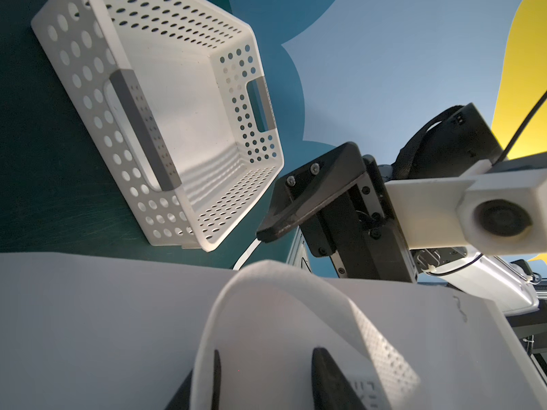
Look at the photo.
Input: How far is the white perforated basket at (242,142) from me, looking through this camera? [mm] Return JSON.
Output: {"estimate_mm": 438}
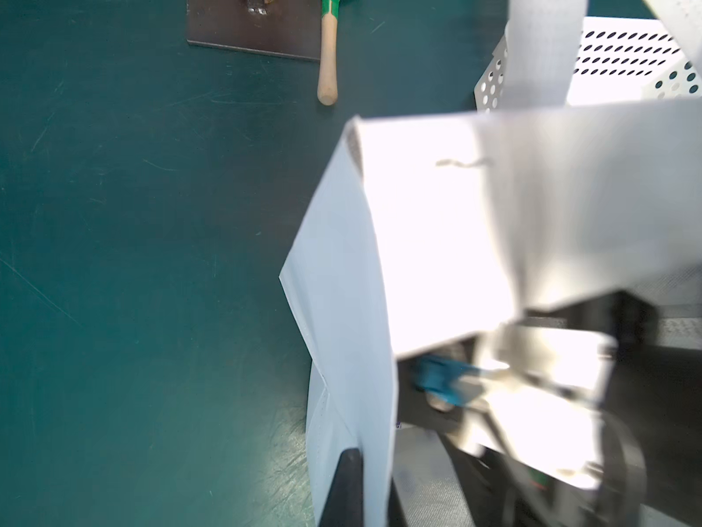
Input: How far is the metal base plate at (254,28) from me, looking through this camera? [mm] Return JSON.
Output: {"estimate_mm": 336}
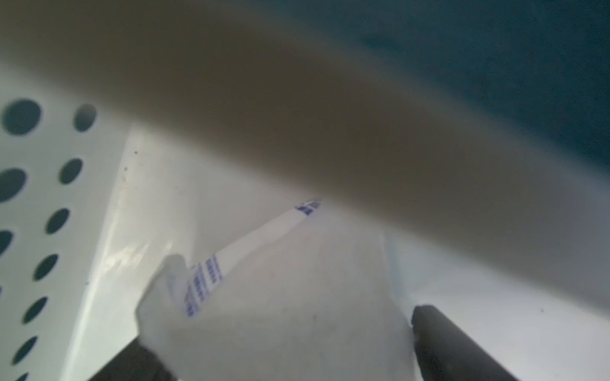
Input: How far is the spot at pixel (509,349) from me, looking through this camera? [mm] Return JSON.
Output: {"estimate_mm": 119}
